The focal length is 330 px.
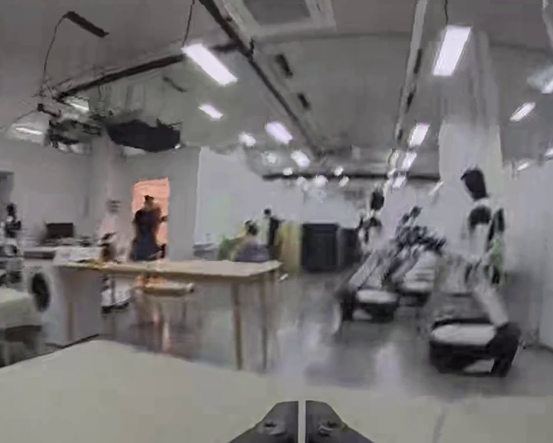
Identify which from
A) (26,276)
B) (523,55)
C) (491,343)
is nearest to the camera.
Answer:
(491,343)

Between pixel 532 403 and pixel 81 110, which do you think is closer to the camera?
pixel 532 403

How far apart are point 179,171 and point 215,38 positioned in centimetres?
312.4

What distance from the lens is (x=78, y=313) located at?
2.517 metres

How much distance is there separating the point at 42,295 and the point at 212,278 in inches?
70.81

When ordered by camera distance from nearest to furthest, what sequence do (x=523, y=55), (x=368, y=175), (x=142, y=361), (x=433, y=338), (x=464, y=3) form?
1. (x=142, y=361)
2. (x=433, y=338)
3. (x=464, y=3)
4. (x=523, y=55)
5. (x=368, y=175)

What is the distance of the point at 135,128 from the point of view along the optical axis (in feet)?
21.392

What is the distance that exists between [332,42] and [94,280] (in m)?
6.203

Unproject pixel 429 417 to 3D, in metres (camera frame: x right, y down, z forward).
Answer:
(0.430, 0.544, 0.747)

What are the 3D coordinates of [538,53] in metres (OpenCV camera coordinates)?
(5.258, -3.738, 4.893)

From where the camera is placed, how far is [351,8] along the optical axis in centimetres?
510.1

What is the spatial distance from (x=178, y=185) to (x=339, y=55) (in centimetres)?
464.8

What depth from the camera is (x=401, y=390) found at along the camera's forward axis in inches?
71.80

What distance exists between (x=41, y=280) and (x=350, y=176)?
7.680 meters

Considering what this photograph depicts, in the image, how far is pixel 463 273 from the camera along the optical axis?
2206 millimetres

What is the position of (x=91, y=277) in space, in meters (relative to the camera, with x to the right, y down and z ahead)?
(-1.704, 0.459, 2.714)

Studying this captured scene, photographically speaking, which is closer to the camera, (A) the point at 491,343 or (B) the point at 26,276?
(A) the point at 491,343

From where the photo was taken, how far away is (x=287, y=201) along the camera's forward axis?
879.1cm

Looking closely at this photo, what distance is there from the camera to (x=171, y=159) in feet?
24.995

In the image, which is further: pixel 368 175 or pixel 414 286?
pixel 368 175

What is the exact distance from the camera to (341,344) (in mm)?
2862

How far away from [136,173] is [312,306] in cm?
569.9

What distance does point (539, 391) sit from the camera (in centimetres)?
149.5
